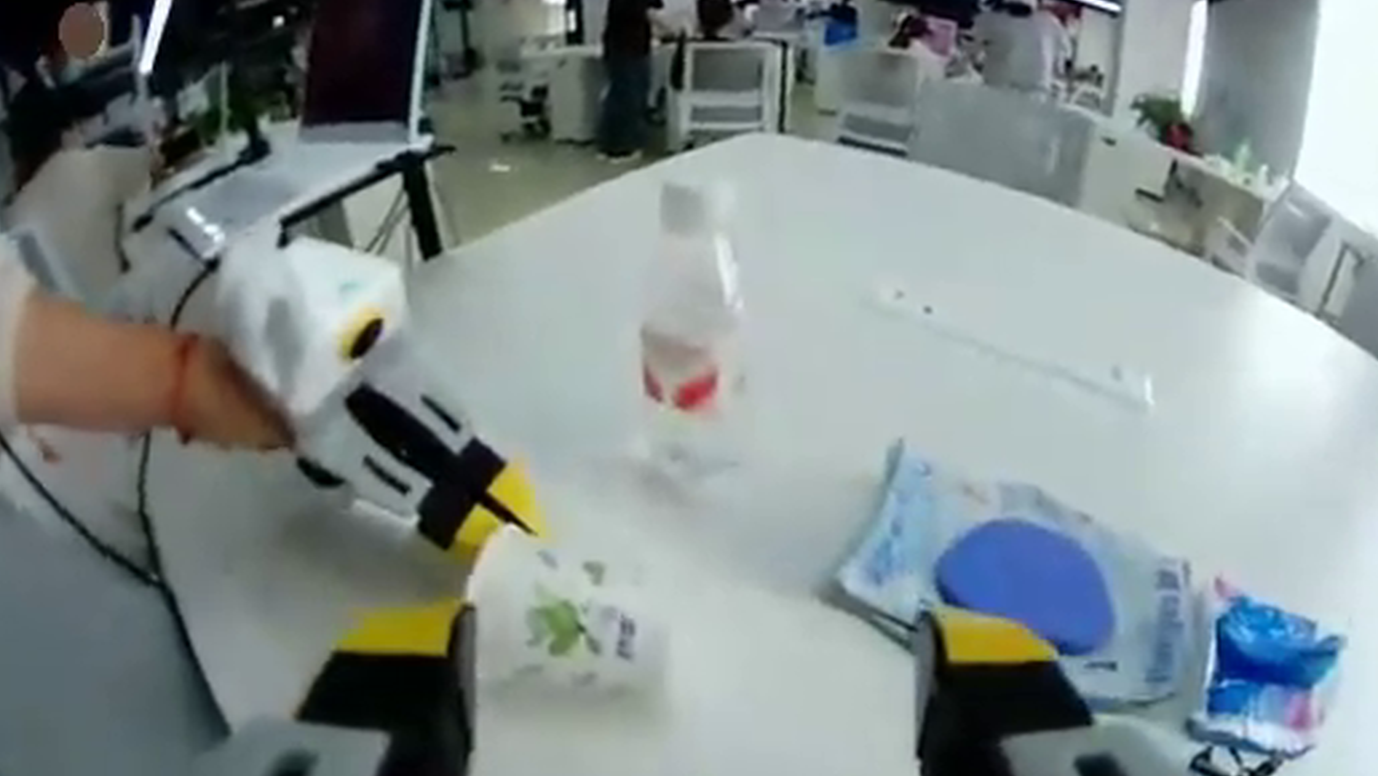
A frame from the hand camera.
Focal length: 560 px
(1) How broad is the bottle at (691,327)?
Solution: From the image, the width of the bottle at (691,327) is estimated at 4.8 cm.
(2) Estimate the true distance between the white power strip at (1119,381) and the bottle at (691,327).
Solution: The real-world distance between the white power strip at (1119,381) and the bottle at (691,327) is approximately 42.1 cm.
(3) From where this photo was taken, how far away is the cup at (565,622)?
Solution: The cup at (565,622) lies at roughly 19.7 cm from the camera.
(4) Would you say the white power strip or the bottle at (691,327) is farther from the camera?
Solution: When the white power strip and the bottle at (691,327) are compared by camera distance, the farther is the white power strip.
